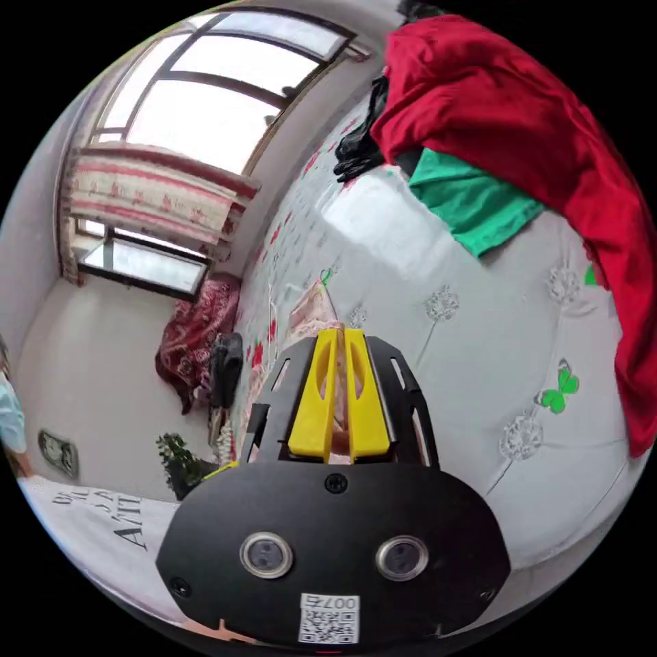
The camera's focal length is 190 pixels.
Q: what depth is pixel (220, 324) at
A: 134.2 centimetres.
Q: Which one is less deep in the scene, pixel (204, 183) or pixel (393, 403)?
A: Pixel (393, 403).
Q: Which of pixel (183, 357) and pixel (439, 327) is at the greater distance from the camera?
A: Pixel (183, 357).
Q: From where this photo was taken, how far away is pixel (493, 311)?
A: 11.5 centimetres.
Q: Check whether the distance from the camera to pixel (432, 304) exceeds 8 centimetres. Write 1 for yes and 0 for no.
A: 1
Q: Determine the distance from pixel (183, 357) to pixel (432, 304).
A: 151.1 centimetres.
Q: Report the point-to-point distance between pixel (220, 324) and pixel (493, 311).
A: 156.4 centimetres.
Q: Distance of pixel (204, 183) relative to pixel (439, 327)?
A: 169.3 centimetres.
